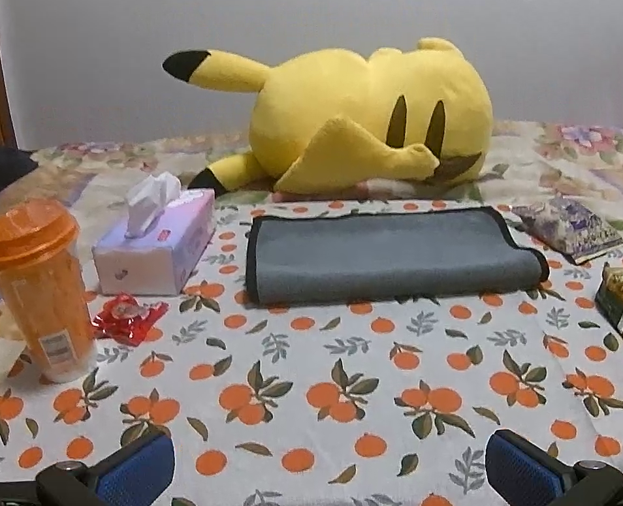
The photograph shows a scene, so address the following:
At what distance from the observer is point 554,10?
1544mm

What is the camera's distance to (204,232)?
0.548 meters

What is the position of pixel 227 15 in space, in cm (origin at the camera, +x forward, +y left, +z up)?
(158.7, 30.3, 86.0)

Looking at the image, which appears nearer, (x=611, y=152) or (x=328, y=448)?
(x=328, y=448)

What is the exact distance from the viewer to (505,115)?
175.5cm

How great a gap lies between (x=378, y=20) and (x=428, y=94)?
1.090m

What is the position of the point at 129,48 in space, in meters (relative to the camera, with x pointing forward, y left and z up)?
(1.624, 0.677, 0.783)

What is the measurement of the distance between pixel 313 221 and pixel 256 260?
0.119 metres

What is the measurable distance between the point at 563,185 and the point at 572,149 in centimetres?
25.5

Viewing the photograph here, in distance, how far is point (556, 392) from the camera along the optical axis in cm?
33.0

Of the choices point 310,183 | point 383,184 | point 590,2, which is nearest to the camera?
point 310,183

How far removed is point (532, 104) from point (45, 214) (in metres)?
1.847

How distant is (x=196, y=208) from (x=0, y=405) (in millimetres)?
294

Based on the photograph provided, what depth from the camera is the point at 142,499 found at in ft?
0.366

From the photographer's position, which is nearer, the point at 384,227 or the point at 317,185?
the point at 384,227

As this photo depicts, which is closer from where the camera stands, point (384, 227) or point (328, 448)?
point (328, 448)

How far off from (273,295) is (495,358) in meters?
0.203

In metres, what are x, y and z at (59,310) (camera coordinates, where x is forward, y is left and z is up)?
(0.334, 0.192, -0.038)

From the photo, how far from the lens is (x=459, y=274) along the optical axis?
0.453 meters

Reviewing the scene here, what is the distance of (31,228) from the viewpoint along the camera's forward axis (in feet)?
1.009

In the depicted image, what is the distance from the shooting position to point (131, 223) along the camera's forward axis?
1.472 ft

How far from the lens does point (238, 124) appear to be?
69.96 inches

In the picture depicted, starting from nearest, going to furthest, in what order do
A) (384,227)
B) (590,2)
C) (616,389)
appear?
(616,389)
(384,227)
(590,2)
